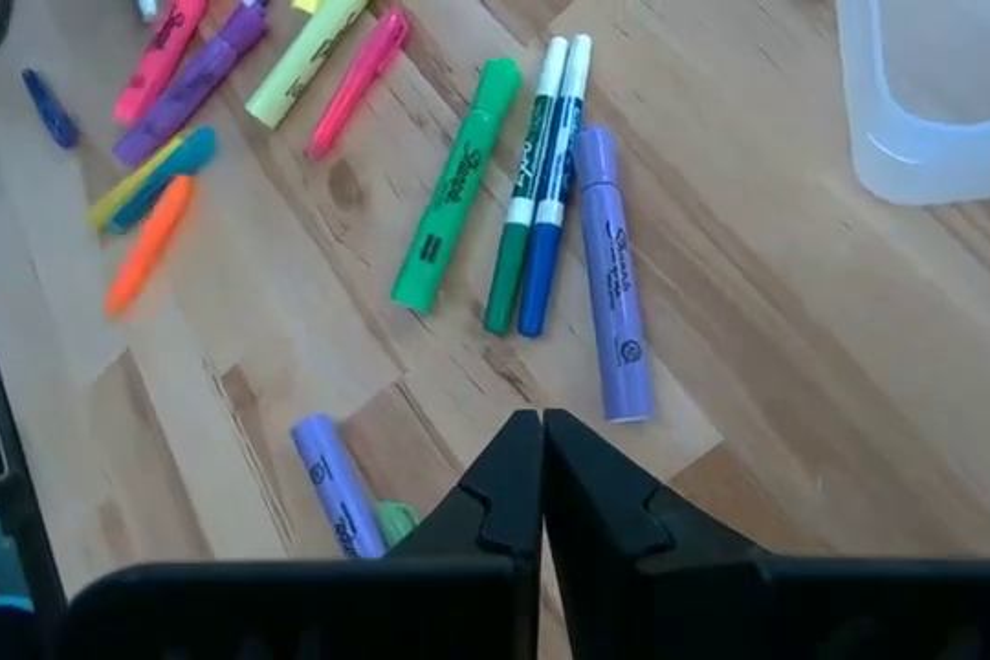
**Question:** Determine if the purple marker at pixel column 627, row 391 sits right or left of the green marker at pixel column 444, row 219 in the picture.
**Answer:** right

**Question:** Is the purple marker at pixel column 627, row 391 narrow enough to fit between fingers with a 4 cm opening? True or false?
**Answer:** true

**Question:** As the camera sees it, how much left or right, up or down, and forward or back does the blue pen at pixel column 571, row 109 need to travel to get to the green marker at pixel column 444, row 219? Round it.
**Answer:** left: 5 cm, down: 5 cm, forward: 0 cm

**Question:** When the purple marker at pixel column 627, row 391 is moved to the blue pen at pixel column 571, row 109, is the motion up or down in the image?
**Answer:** up

